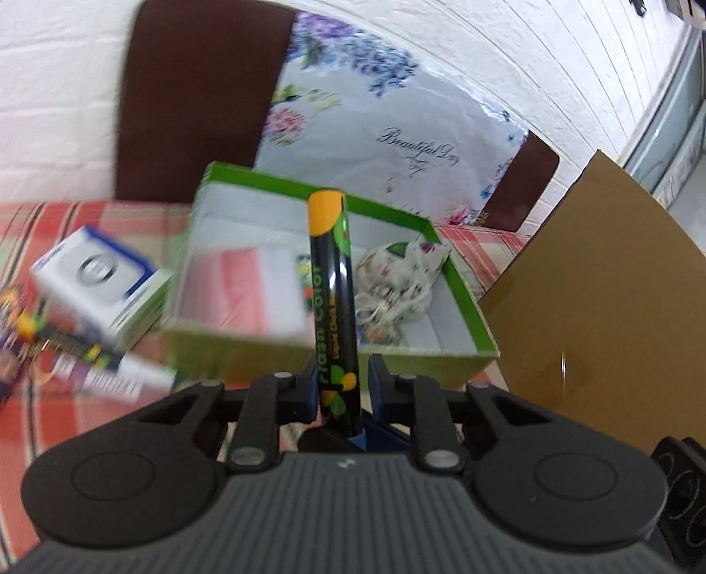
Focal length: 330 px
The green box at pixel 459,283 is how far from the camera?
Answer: 338mm
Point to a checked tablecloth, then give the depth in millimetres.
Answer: 481,247, 568mm
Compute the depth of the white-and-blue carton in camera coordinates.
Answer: 196mm
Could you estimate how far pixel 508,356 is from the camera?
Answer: 352mm
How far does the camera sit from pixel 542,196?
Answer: 707mm
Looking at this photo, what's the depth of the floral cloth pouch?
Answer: 301mm
